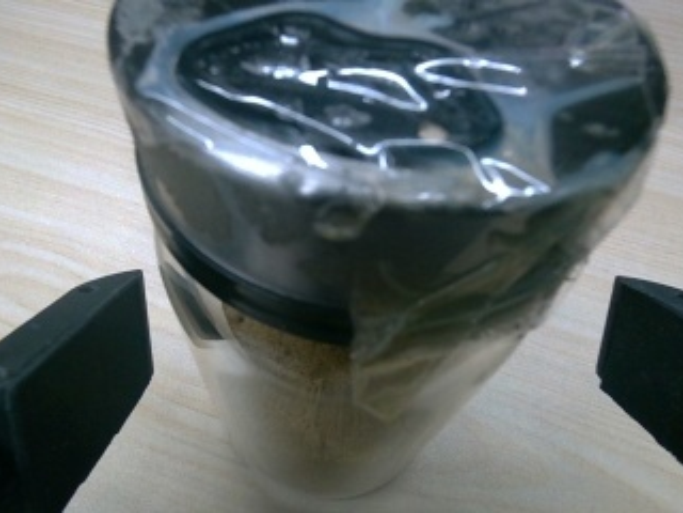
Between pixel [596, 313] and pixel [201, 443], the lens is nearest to pixel [201, 443].
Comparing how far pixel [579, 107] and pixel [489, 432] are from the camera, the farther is pixel [489, 432].
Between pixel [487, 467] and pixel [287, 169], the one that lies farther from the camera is pixel [487, 467].
